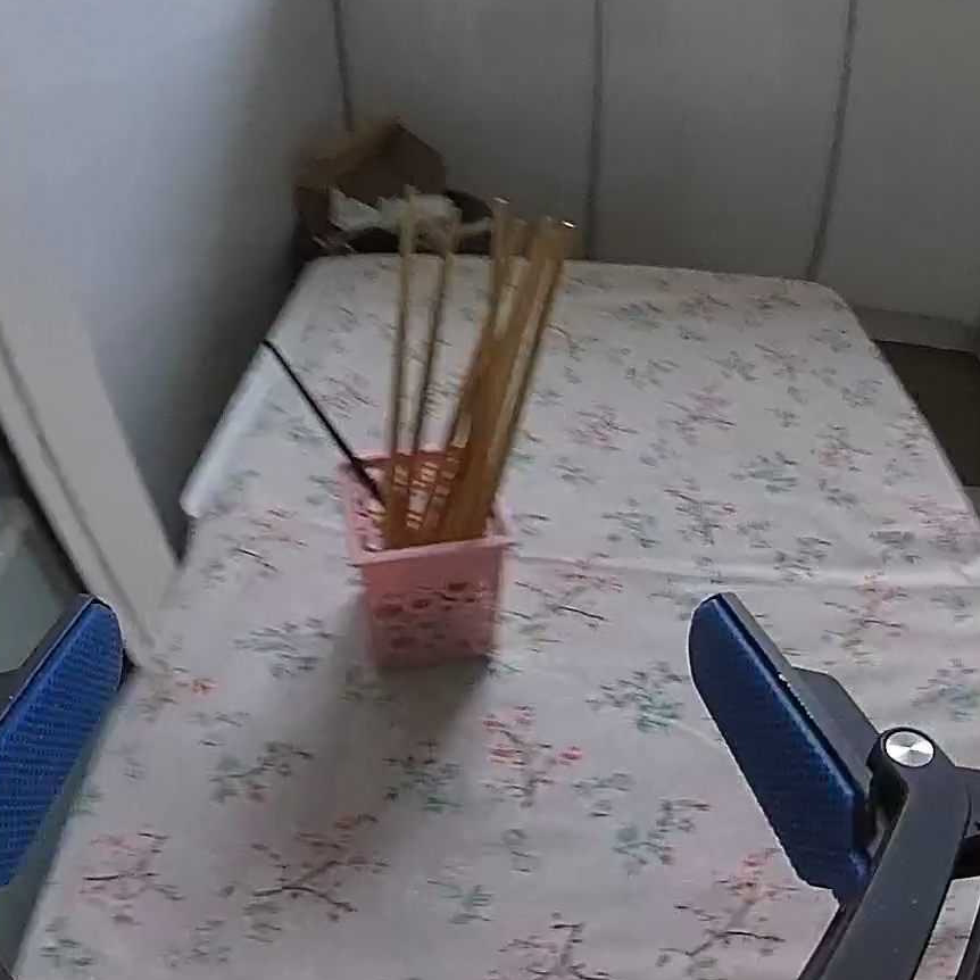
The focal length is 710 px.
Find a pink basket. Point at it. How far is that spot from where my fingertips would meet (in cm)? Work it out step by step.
Where the fingertips would meet: pixel (408, 596), depth ~ 13.1 cm
Pink basket: pixel (431, 601), depth ~ 34.1 cm
Ahead = object depth - fingertip depth = 34.1 - 13.1 = 21.0 cm
Right of the fingertips ~ 1.1 cm
Down from the fingertips ~ 5.9 cm
Straight-line distance = sqrt(ahead**2 + right**2 + down**2) = sqrt(21.0**2 + 1.1**2 + 5.9**2) = 21.8 cm
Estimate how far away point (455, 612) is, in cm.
35.0
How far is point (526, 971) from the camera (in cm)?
23.5
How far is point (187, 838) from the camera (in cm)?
28.8
